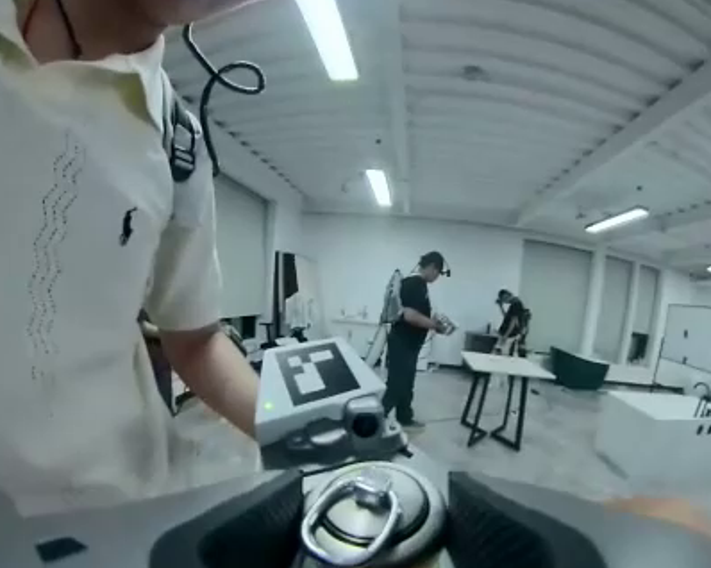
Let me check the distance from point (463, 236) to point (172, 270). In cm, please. 442.4 cm.
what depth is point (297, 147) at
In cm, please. 314.2 cm.
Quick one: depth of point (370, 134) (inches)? 108.8 in.
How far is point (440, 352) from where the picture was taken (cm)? 417.3 cm.
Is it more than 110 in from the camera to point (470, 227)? Yep.
